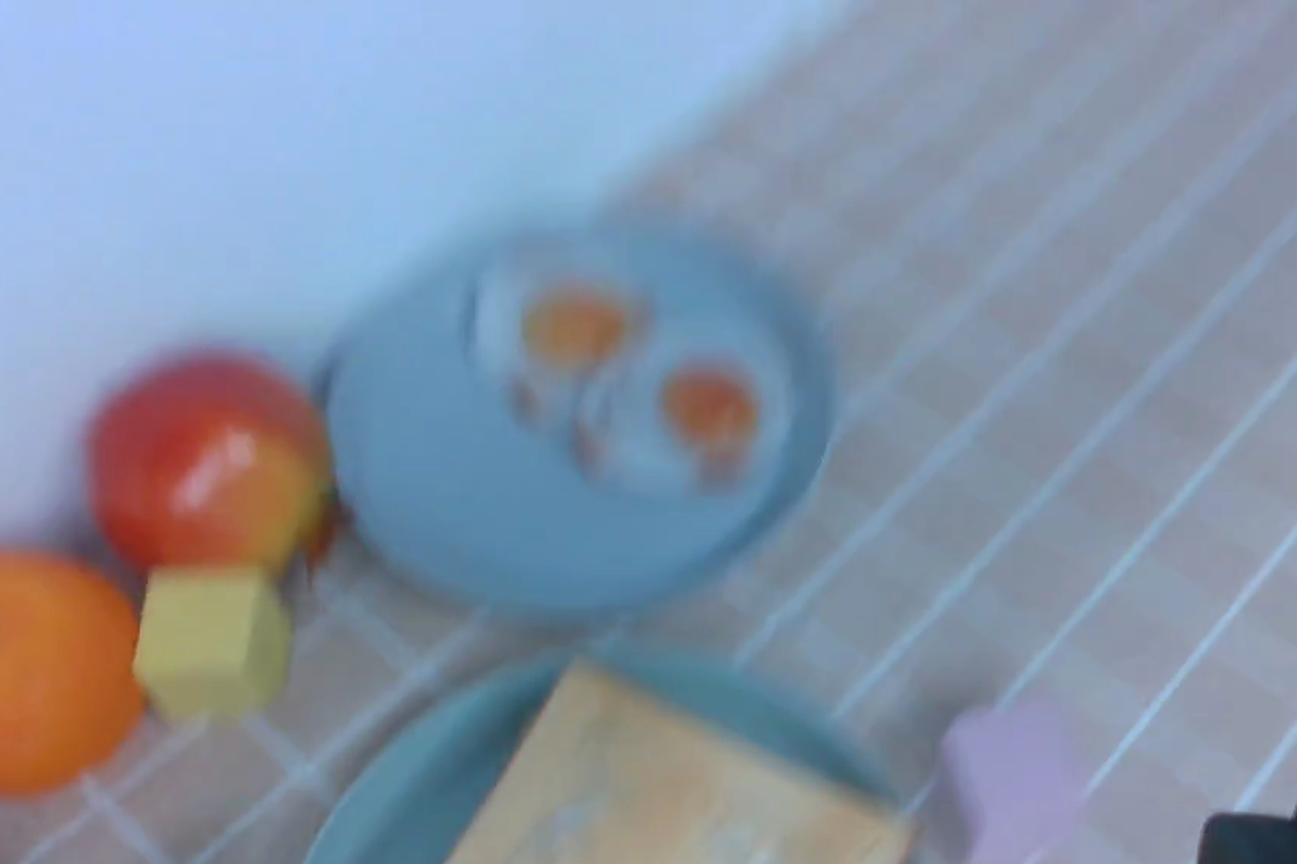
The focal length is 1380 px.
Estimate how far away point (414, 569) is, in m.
0.477
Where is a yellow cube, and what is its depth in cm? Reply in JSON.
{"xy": [211, 641], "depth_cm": 43.6}
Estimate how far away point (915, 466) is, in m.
0.547
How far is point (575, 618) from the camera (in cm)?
48.2
